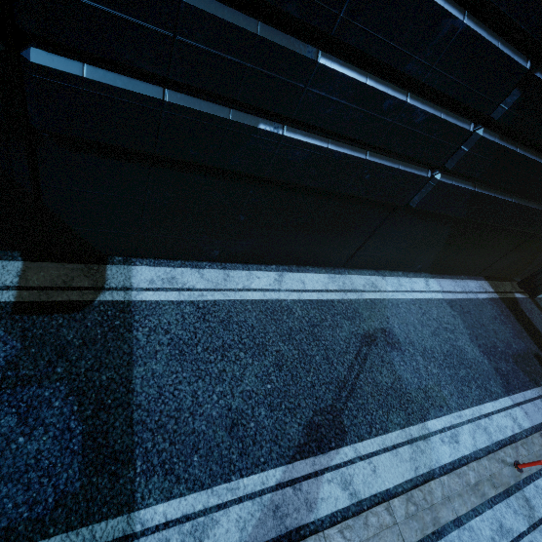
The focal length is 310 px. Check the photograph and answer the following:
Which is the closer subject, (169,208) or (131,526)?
(131,526)

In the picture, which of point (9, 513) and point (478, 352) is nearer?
point (9, 513)

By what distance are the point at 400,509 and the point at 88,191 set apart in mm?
6516

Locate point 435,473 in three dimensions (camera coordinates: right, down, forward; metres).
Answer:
(2.87, 3.53, 5.42)

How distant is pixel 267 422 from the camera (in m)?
4.79

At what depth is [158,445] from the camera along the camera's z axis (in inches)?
160

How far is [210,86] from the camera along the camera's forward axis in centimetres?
341

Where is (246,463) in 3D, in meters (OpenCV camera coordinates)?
(-0.34, 2.64, 4.33)

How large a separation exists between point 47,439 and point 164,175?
352cm

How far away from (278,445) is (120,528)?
2.11 m

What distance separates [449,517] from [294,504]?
9.07 ft

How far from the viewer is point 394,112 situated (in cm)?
426

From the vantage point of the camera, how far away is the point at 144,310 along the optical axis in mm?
5110

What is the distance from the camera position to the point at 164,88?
11.1 ft

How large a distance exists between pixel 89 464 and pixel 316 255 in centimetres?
526

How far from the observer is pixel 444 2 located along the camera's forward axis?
3.32 metres

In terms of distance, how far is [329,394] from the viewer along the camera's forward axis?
551 centimetres

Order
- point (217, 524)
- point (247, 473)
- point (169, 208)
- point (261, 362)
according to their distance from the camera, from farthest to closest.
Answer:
point (261, 362), point (169, 208), point (247, 473), point (217, 524)

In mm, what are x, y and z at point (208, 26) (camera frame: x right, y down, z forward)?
(-601, -2342, 2976)

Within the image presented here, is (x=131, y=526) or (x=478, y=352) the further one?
(x=478, y=352)

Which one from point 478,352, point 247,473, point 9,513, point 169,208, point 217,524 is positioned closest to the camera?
point 9,513

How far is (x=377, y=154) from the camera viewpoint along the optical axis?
490 cm

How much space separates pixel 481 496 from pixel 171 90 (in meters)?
7.90
